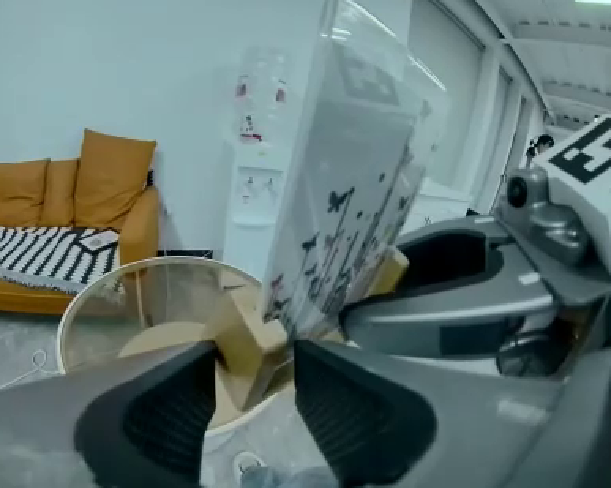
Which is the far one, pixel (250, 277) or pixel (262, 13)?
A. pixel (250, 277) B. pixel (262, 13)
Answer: B
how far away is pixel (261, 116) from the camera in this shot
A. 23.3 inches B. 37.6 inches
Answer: B
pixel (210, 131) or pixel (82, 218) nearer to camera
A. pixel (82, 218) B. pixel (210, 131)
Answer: A
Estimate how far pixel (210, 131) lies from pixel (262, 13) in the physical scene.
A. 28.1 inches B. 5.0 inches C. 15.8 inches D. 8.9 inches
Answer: A
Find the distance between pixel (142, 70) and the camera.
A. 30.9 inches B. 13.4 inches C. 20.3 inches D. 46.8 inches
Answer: A
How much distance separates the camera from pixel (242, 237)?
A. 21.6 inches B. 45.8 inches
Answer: B
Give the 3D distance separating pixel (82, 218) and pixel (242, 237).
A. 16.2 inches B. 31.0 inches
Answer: B
